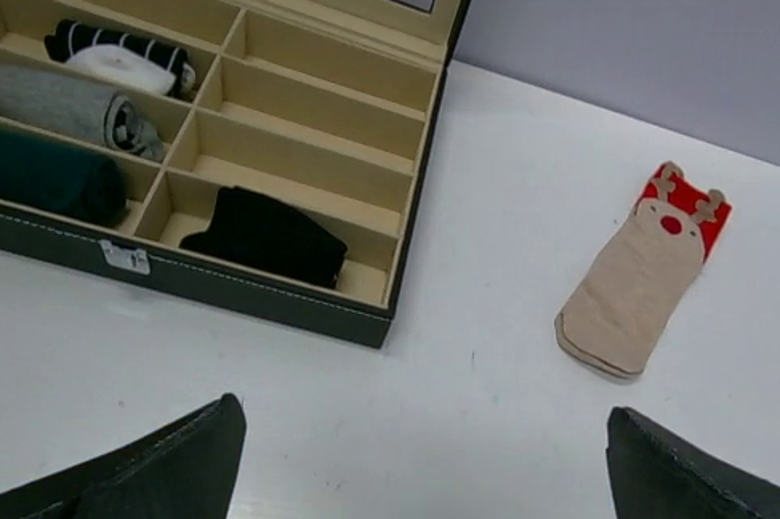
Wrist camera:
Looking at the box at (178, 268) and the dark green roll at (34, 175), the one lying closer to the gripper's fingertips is the box.
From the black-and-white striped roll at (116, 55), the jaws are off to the right as seen in the photo.
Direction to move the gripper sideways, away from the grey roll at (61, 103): right.
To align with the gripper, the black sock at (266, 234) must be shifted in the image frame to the right.
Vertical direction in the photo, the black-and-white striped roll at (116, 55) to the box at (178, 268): down.
